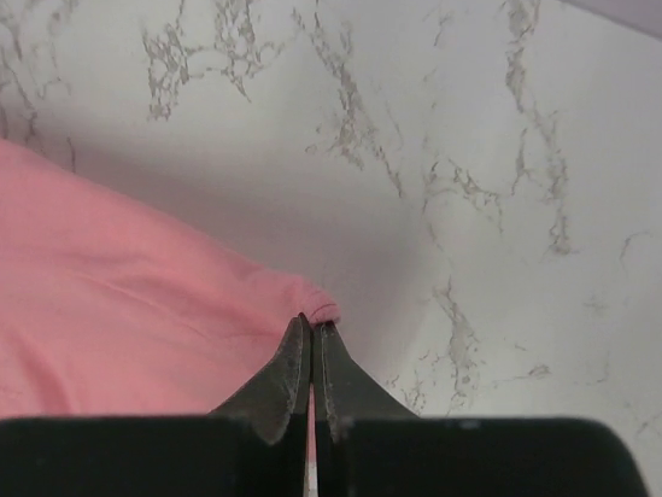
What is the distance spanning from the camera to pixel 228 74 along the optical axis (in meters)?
0.261

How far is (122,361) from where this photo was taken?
213 millimetres

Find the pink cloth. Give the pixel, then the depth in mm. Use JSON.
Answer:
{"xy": [82, 265], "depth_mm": 212}

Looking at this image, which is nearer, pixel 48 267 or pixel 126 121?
pixel 48 267

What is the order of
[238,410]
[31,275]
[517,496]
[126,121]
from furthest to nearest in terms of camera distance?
[126,121] > [31,275] > [238,410] > [517,496]

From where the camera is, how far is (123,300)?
211 mm

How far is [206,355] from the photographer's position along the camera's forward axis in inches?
8.40

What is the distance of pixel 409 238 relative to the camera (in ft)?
0.875

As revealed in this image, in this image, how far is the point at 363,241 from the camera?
0.872 ft

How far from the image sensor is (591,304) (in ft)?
0.893

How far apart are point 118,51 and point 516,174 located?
0.758 ft

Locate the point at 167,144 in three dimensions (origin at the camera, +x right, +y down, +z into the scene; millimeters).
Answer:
(-91, -58, 260)

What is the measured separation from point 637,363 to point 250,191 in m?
0.245

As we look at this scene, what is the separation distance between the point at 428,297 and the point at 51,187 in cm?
19.9

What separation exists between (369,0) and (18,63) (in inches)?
7.71

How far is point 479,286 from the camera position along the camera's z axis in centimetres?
26.9

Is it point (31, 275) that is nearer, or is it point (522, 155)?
point (31, 275)

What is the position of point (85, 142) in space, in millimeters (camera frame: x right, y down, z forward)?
(-136, -58, 258)
